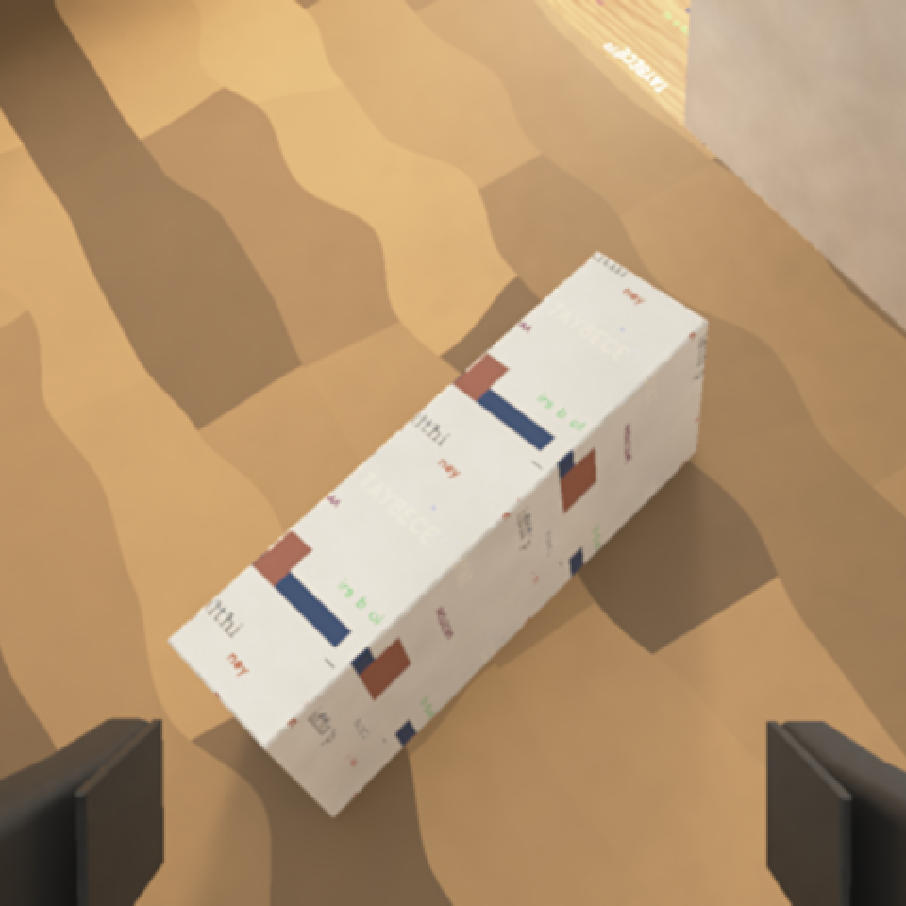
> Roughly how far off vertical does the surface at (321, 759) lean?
around 0 degrees
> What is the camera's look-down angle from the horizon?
around 58 degrees
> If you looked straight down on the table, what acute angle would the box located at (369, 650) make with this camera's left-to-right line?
around 45 degrees
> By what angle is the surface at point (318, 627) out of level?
around 0 degrees
